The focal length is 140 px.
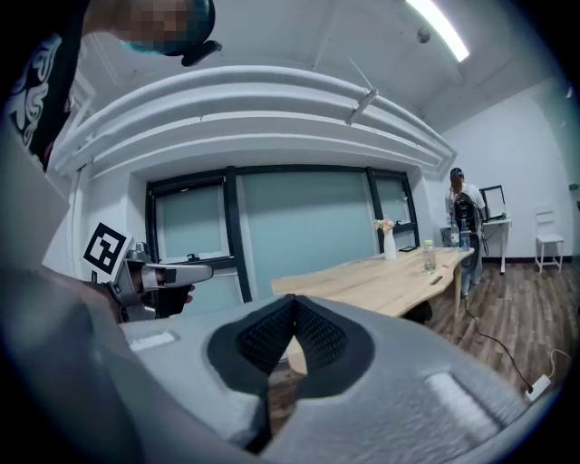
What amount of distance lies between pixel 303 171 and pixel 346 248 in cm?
103.4

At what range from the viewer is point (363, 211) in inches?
65.54

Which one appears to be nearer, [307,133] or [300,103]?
[300,103]

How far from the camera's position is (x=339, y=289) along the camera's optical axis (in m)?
0.659

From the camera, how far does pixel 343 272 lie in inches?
36.48

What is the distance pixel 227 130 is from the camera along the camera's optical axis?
965mm

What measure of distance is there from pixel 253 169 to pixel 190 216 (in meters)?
0.801

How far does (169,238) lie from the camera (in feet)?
3.682

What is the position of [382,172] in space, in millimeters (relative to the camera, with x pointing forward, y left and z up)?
(1746, -1357, 840)

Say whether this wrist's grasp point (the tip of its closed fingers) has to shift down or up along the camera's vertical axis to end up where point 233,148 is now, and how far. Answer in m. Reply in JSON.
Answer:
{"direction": "up", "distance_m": 0.727}

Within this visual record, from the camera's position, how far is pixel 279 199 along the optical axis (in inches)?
55.88

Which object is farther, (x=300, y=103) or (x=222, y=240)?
(x=222, y=240)

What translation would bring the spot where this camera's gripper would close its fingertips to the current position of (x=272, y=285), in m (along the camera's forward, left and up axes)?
(0.790, 0.129, -0.335)

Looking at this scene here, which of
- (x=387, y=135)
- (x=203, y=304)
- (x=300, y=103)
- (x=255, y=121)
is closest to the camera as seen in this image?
(x=300, y=103)

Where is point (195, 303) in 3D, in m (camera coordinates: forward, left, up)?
(1.117, 0.982, -0.756)

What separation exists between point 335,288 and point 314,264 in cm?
77.0

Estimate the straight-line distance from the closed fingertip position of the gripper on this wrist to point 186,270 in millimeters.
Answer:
158

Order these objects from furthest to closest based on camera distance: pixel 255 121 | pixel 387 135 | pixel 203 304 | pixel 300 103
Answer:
pixel 387 135 → pixel 203 304 → pixel 255 121 → pixel 300 103

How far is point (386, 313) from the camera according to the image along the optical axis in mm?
375

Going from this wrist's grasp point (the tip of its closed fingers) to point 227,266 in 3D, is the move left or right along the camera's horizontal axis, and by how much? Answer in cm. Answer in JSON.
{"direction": "left", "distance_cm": 59.4}

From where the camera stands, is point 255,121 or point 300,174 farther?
point 300,174

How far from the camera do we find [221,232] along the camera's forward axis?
1.260 meters

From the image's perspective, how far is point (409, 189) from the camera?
1.899 metres

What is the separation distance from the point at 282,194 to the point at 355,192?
96.6 centimetres

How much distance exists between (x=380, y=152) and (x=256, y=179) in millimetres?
1549

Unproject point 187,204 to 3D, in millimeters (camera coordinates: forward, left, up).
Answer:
(1189, 1074, 249)
